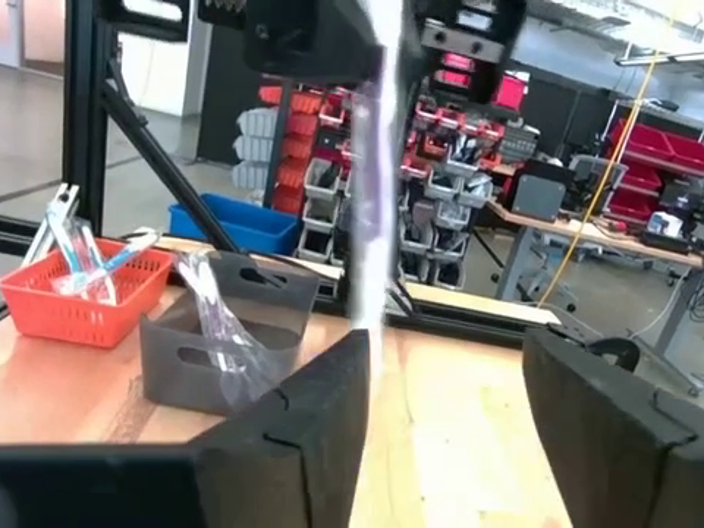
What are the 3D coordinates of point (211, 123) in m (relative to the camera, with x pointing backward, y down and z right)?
(-4.435, -1.268, -1.250)

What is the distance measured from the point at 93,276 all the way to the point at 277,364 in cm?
23.2

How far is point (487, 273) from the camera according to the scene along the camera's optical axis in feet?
11.833

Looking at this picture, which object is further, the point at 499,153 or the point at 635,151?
the point at 635,151

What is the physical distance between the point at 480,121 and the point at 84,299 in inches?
79.76

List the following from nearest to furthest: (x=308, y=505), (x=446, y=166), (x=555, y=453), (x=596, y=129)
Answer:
(x=308, y=505) < (x=555, y=453) < (x=446, y=166) < (x=596, y=129)

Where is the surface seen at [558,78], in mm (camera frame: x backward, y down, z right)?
(-4636, -1901, 2110)

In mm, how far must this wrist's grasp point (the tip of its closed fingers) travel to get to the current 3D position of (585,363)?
33

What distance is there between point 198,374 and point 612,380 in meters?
0.397

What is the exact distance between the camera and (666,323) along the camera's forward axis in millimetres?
2743

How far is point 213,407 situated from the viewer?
1.424 feet

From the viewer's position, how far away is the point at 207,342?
0.409 m

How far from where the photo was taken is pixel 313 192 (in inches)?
88.44

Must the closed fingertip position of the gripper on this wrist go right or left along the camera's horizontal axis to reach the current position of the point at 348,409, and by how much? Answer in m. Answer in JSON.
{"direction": "left", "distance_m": 0.023}

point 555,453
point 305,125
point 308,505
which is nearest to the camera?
point 308,505

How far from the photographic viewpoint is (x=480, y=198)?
2.204 meters

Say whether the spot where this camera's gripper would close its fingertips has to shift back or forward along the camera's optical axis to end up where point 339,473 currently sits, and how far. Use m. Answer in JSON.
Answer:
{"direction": "back", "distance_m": 0.032}

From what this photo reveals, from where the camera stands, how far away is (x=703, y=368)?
9.271 feet

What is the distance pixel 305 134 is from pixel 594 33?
3834 mm

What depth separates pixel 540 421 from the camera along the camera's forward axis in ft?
0.298

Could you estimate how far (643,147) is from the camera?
446.8 centimetres

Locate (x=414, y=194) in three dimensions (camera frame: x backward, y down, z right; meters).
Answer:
(-2.324, -0.344, 0.314)

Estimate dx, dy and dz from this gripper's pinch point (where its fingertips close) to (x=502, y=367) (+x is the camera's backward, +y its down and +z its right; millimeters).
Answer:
(-520, 122, 184)

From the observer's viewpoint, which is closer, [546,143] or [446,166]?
[446,166]

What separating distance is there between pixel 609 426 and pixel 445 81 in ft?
0.714

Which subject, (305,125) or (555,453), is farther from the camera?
(305,125)

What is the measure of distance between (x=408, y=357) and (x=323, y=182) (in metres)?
1.763
